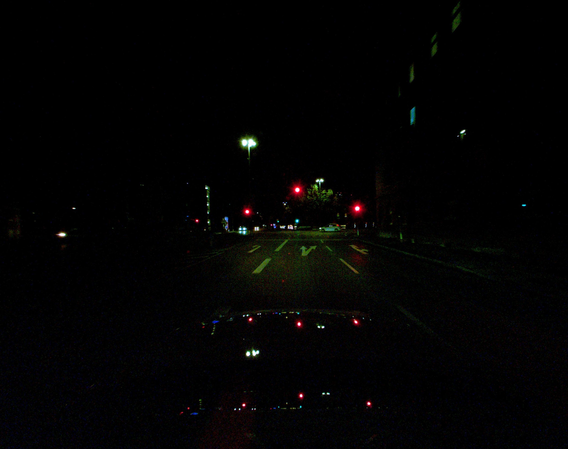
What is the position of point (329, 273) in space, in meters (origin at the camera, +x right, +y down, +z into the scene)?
(1.45, 1.54, 6.91)

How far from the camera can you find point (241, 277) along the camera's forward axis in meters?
6.57

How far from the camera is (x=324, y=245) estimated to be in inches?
647

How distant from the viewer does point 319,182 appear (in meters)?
55.0

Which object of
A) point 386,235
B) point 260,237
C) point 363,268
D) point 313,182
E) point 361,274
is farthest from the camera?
point 313,182

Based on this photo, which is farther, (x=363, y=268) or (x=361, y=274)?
(x=363, y=268)

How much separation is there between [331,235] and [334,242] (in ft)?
37.6

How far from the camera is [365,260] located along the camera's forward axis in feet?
30.5

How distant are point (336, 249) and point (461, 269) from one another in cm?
720

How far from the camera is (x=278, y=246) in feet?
51.6

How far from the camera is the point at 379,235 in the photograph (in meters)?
20.8

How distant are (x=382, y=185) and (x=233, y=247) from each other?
14431 millimetres

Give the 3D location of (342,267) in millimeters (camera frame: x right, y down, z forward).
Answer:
(2099, 1521, 7769)

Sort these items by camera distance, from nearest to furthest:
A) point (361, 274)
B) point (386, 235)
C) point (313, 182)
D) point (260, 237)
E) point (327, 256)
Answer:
point (361, 274)
point (327, 256)
point (386, 235)
point (260, 237)
point (313, 182)

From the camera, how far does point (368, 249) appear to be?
1313 centimetres

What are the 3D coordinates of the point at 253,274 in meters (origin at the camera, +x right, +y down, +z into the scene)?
(-0.99, 1.57, 7.07)

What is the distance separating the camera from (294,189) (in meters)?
28.4

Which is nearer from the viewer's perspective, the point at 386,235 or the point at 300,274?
the point at 300,274

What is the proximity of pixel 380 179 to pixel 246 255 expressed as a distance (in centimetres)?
1528

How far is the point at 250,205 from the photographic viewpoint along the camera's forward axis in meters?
30.1

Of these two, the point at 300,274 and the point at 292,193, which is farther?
the point at 292,193

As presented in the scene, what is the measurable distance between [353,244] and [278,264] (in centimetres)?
942

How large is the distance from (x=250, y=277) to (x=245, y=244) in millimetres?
11638
